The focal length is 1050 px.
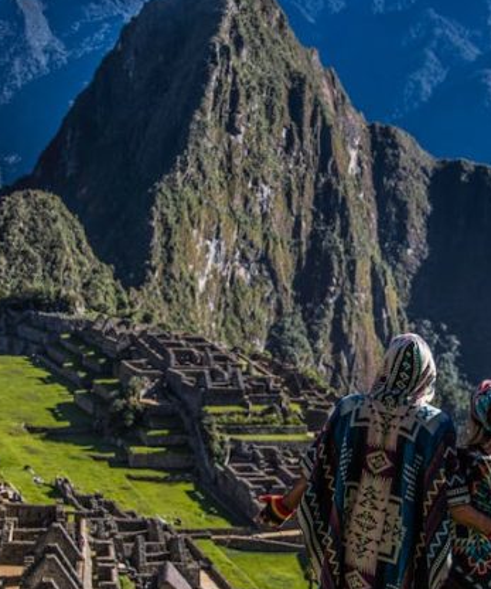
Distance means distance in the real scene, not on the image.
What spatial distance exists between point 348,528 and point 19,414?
4677 centimetres

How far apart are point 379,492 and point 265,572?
31246mm

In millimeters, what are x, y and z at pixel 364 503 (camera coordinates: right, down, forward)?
(831, 1461, 7278)

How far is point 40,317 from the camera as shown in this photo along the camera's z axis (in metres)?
75.6

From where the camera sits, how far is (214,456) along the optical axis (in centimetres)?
4878

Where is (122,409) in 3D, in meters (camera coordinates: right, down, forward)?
(-6.17, 5.79, 52.66)

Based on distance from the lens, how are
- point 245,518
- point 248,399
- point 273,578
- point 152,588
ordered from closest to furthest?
point 152,588 → point 273,578 → point 245,518 → point 248,399

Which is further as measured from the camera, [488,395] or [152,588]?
[152,588]

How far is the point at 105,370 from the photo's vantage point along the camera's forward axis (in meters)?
62.1

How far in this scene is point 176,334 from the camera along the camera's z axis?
7406 centimetres

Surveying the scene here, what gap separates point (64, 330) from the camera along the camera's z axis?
7292 centimetres

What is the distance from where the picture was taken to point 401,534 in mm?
7152

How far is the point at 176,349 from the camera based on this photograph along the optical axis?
6515cm

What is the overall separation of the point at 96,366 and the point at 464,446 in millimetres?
56732

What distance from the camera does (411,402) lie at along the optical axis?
717 cm

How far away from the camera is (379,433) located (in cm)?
719

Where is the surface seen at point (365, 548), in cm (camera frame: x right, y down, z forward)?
(84, 178, 727)

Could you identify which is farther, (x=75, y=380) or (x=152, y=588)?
(x=75, y=380)

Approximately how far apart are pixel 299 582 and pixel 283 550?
3590 mm

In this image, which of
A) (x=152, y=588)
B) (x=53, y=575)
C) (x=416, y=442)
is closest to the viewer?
(x=416, y=442)

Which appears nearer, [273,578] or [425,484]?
[425,484]

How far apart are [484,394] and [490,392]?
0.04 m

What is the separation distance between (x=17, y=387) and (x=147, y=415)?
921 centimetres
